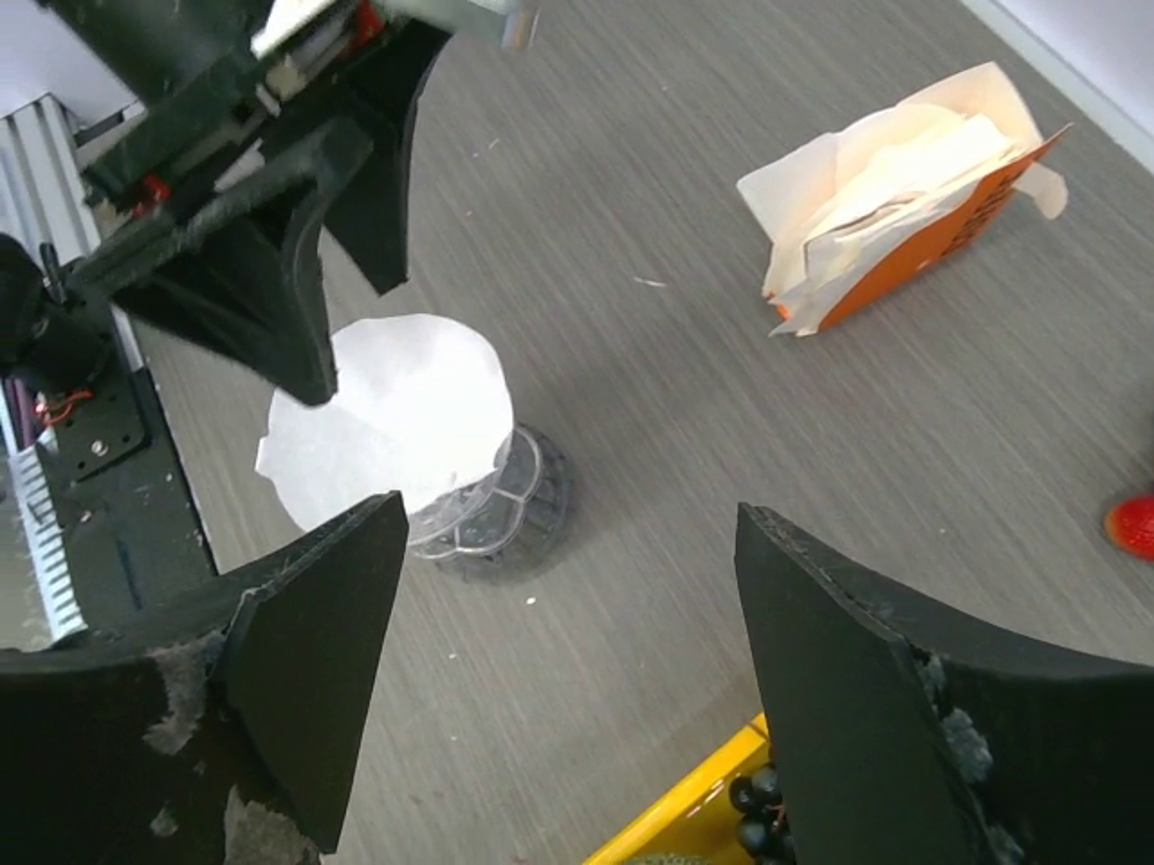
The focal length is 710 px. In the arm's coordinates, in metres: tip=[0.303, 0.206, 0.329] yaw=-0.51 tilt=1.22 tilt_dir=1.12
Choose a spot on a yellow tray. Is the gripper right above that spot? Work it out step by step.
Yellow tray: at (691, 820)
Where the gripper would land: (649, 627)
Gap right in the picture ~ 0.022 m
Gap up in the picture ~ -0.102 m
Picture right, in the arm's axes = (cos(yaw), sin(yaw)) = (cos(-0.51), sin(-0.51)) = (0.873, -0.488)
Picture up, in the arm's axes = (-sin(yaw), cos(yaw)) = (0.488, 0.873)
Move = gap right * picture right + gap up * picture up = 0.022 * (0.873, -0.488) + (-0.102) * (0.488, 0.873) = (-0.031, -0.100) m
New position = tip + move = (0.303, 0.206) + (-0.031, -0.100) = (0.272, 0.106) m
Distance to move = sqrt((-0.031)**2 + (-0.100)**2) = 0.105 m
Lined up (within 0.02 m)? 0.105 >= 0.02, so no
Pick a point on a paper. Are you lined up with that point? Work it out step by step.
Paper: at (419, 418)
Where the gripper would land: (649, 627)
Gap right in the picture ~ -0.087 m
Gap up in the picture ~ 0.073 m
Picture right, in the arm's axes = (cos(yaw), sin(yaw)) = (cos(-0.51), sin(-0.51)) = (0.873, -0.488)
Picture up, in the arm's axes = (-sin(yaw), cos(yaw)) = (0.488, 0.873)
Move = gap right * picture right + gap up * picture up = -0.087 * (0.873, -0.488) + 0.073 * (0.488, 0.873) = (-0.040, 0.106) m
New position = tip + move = (0.303, 0.206) + (-0.040, 0.106) = (0.263, 0.312) m
Distance to move = sqrt((-0.040)**2 + 0.106**2) = 0.113 m
Lined up (within 0.02 m)? 0.113 >= 0.02, so no
